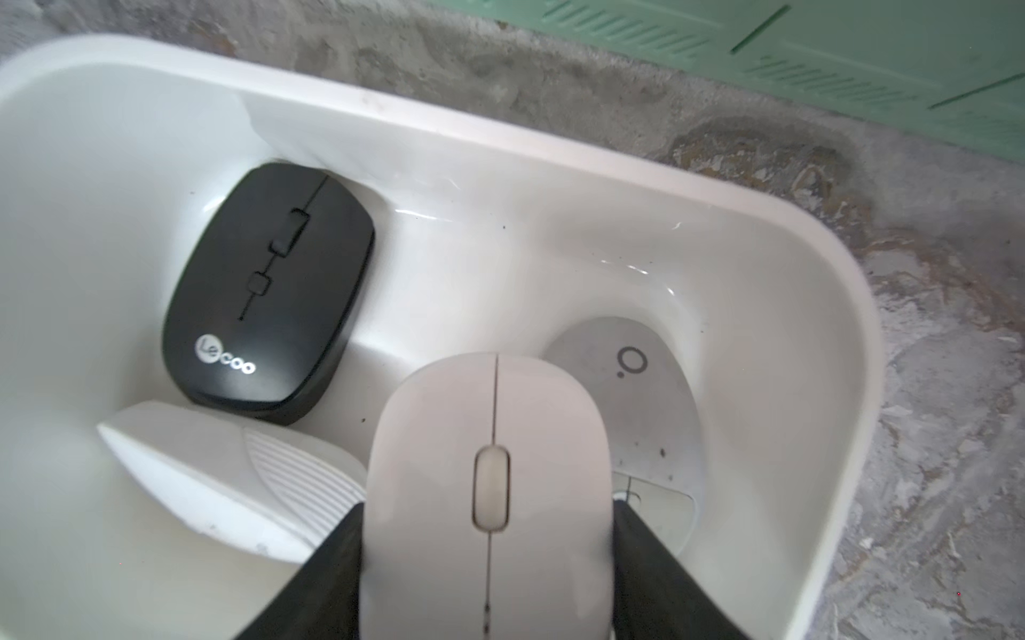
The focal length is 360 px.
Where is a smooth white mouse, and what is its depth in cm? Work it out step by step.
Location: (489, 512)
Endpoints: (367, 496), (609, 496)
Size in the image = 609 - 367 = 242 px
Real size: about 5.1 cm
Distance = focal length * real size / size in the image = 360 * 5.1 / 242 = 7.6 cm
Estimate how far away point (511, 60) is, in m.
0.147
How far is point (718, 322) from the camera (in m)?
0.152
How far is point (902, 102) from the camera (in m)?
0.137
